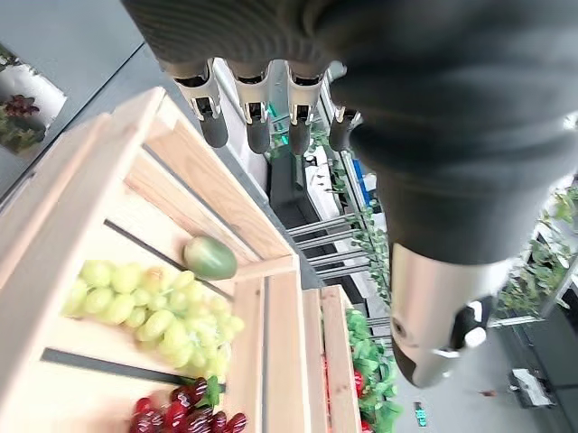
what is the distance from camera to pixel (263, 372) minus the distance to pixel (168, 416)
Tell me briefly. Depth difference is 5.1 in.
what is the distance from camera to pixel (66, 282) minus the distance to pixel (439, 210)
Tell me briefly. Depth difference is 3.8 in.
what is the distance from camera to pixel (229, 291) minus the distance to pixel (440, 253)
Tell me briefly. Depth difference is 17.4 in.
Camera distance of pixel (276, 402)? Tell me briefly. Roughly 15.6 in.
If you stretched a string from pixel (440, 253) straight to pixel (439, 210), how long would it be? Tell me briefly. 0.5 in or so.
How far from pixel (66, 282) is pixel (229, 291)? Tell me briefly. ~14.1 in
